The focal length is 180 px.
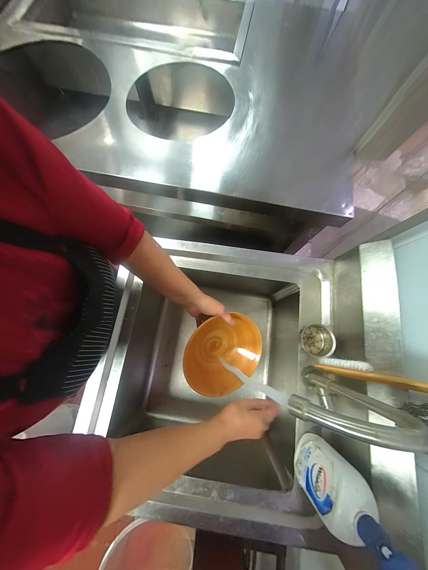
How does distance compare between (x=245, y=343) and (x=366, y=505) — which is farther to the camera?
(x=245, y=343)

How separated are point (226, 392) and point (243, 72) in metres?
0.995

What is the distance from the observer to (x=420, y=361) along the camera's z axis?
29.6 centimetres

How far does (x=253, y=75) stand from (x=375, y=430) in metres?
0.920

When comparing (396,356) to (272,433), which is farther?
(272,433)

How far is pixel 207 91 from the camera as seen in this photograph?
0.671 meters

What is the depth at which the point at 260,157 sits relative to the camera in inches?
20.25

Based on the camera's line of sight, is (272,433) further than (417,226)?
Yes

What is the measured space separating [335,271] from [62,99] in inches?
53.93

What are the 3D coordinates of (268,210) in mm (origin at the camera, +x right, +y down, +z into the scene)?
(152, -210, 505)

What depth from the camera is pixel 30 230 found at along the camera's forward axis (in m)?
0.180

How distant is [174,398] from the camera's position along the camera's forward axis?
601 mm

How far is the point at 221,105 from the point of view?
689mm

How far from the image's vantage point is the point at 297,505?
1.186ft

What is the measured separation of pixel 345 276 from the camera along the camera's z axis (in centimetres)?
41.0

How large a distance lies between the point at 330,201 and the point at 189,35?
3.246 feet

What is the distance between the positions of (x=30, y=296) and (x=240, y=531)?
0.536 m

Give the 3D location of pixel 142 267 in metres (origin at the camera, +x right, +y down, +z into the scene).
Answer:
(-0.135, -0.034, 0.338)

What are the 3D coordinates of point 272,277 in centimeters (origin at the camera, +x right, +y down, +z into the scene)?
(15.2, -1.9, 47.0)

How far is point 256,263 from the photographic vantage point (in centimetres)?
47.3

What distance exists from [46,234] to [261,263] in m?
0.413

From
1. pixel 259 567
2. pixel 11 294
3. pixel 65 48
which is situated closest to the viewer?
pixel 11 294

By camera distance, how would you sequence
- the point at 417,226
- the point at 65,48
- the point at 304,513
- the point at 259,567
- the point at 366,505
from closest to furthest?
the point at 366,505, the point at 417,226, the point at 304,513, the point at 259,567, the point at 65,48
